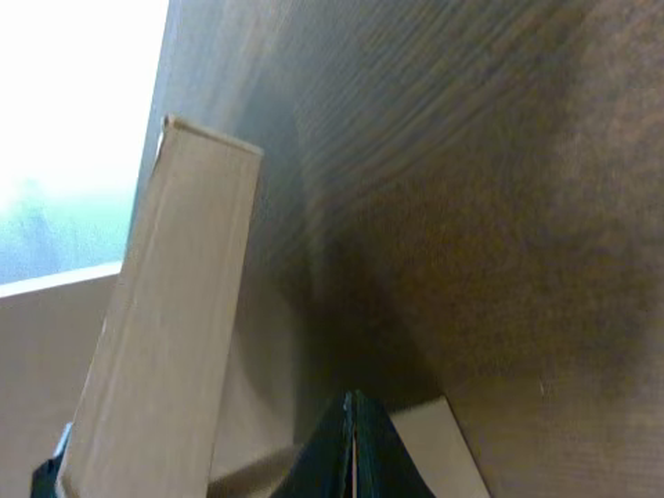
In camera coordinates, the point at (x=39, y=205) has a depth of 62.1 centimetres.
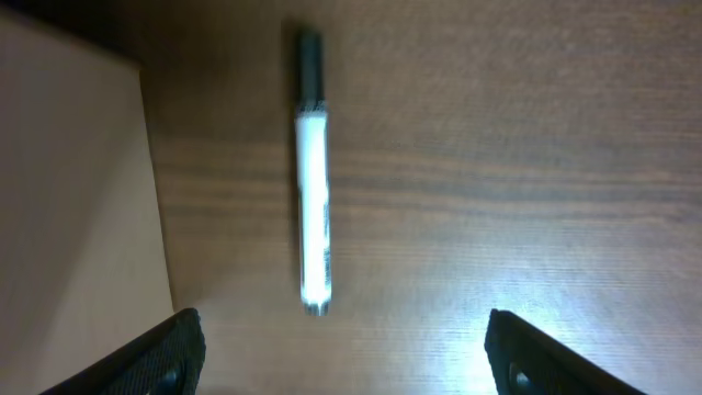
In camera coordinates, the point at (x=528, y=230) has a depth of 19.3 centimetres.
